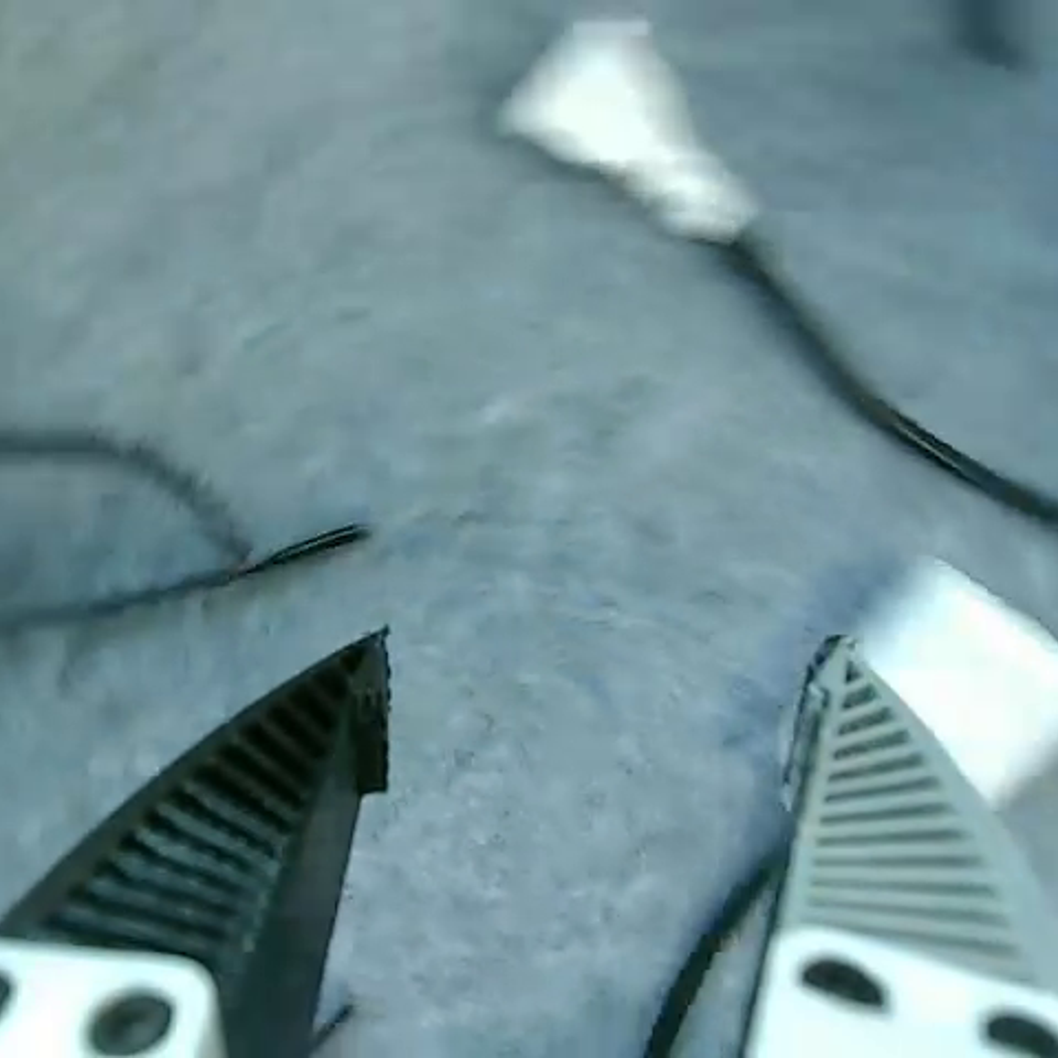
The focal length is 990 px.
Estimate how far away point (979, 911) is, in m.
0.082
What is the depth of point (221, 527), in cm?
23.4
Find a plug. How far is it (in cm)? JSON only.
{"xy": [618, 111], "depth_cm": 20.9}
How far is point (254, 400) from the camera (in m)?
0.230
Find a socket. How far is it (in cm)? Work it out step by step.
Location: (981, 673)
Opposite edges: (899, 580), (1057, 761)
Size in the image = √((1057 − 899)² + (761 − 580)²) = 240 px
True size ≈ 4.5 cm
Distance = focal length × true size ÷ size in the image = 990 × 4.5 ÷ 240 = 18.6 cm
